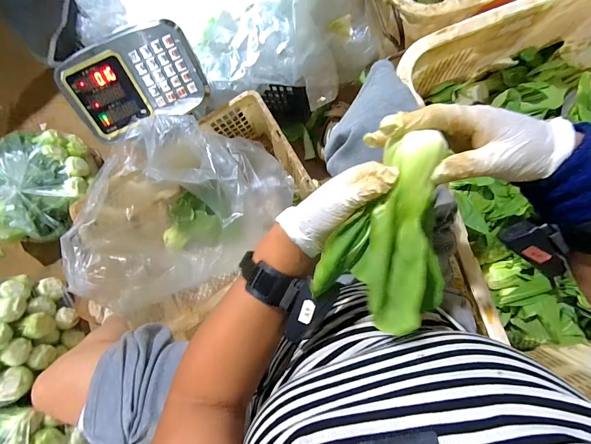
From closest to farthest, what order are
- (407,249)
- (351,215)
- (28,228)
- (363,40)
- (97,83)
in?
1. (407,249)
2. (351,215)
3. (97,83)
4. (363,40)
5. (28,228)

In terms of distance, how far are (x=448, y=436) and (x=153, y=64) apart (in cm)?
64.2

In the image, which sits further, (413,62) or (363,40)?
(363,40)

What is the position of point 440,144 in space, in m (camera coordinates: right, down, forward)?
(0.115, -0.061, 0.246)

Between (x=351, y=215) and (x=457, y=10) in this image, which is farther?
(x=457, y=10)

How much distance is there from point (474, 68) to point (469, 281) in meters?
0.434

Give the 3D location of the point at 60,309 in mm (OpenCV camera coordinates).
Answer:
(-643, 241, 850)

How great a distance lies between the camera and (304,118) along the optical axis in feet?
2.819

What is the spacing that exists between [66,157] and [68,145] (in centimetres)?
3.7

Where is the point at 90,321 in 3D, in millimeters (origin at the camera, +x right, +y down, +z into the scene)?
(-580, 283, 879)

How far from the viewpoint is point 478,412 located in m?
0.195

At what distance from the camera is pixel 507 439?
7.14 inches

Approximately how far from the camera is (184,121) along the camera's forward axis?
0.506 metres

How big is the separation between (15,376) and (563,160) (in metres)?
1.094

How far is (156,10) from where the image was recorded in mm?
739

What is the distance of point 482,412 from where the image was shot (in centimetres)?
19.4

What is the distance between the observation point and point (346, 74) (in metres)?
0.690

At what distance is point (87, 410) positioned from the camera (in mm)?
422

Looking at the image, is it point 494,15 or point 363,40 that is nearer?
point 494,15

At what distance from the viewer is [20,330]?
748 millimetres

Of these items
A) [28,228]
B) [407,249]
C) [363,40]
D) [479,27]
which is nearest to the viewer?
[407,249]

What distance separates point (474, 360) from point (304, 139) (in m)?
0.729

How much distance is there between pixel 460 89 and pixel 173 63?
22.45 inches
